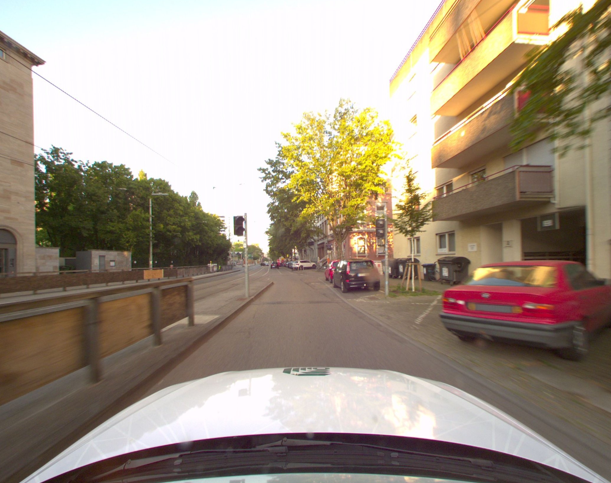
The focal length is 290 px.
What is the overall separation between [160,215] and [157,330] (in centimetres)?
4417

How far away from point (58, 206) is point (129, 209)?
7692 millimetres

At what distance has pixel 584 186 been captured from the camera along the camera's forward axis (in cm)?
936

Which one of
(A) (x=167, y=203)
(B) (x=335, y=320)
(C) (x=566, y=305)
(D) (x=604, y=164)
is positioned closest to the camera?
(C) (x=566, y=305)

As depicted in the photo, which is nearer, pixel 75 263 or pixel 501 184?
pixel 501 184

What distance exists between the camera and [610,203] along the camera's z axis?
8.63 m

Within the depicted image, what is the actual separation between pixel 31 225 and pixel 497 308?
35.0 metres

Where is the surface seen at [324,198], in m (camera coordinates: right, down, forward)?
(1.53, -3.43, 23.61)

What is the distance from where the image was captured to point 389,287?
562 inches

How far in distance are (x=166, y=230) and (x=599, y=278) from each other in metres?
47.0

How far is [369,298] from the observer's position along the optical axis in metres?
11.0

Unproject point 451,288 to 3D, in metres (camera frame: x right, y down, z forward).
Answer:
(2.37, 0.75, 4.64)

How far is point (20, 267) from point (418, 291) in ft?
105

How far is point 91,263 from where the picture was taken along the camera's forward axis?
1270 inches

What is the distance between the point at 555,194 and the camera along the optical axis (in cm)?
1023

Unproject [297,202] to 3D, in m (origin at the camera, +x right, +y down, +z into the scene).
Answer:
(-0.66, -2.86, 21.43)

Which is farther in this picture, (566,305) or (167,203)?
(167,203)

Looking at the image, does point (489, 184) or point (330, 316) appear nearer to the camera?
point (330, 316)

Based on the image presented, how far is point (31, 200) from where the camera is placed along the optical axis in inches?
1014

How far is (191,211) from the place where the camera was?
50360 mm

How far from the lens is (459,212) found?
13.1 meters

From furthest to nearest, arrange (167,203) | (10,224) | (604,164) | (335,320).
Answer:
(167,203) > (10,224) > (604,164) > (335,320)

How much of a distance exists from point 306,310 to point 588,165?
989cm
